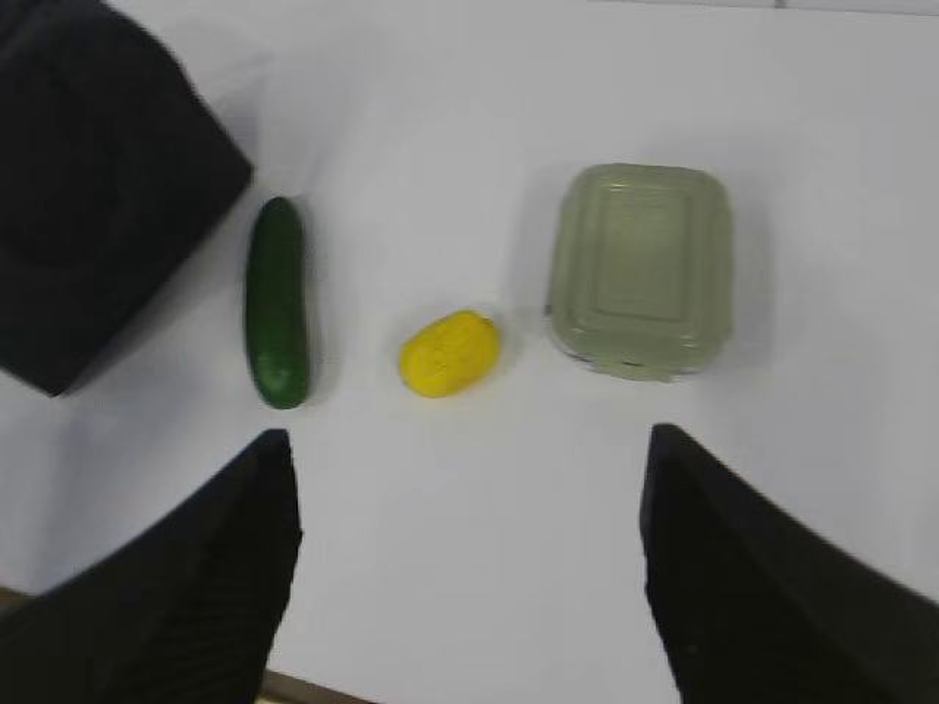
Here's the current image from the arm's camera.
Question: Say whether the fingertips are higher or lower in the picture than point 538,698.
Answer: higher

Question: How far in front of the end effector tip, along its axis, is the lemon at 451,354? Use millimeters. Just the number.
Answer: 296

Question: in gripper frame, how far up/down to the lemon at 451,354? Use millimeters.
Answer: 126 down

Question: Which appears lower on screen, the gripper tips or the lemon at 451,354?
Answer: the gripper tips

